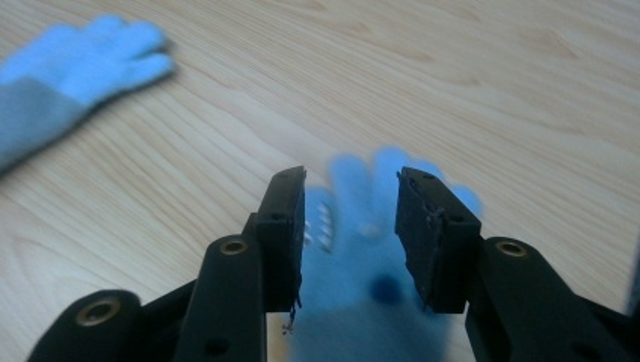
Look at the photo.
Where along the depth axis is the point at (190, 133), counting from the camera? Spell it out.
Eighteen centimetres
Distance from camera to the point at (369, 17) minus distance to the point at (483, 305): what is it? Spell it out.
Seventeen centimetres
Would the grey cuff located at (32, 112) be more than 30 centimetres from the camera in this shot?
No
